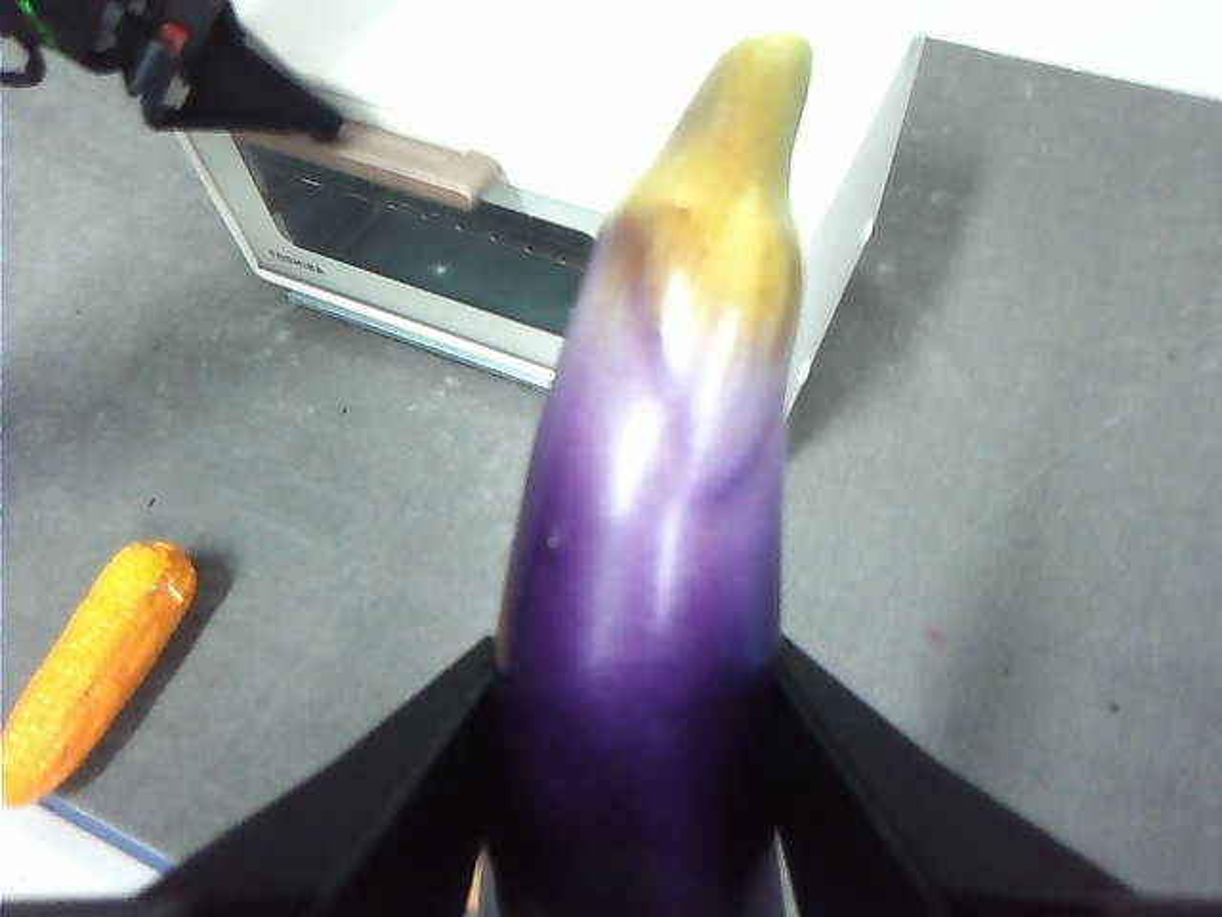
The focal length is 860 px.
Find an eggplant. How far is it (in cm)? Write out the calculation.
Location: (659, 595)
Edges: (529, 465), (781, 481)
Apparent size = √((781 - 529)² + (481 - 465)²) = 253 px
True size ≈ 2.8 cm
Distance = focal length · true size / apparent size = 860 · 2.8 / 253 = 9.5 cm
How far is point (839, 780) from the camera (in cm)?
8.3
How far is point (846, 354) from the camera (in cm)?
55.9
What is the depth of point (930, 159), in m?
0.654
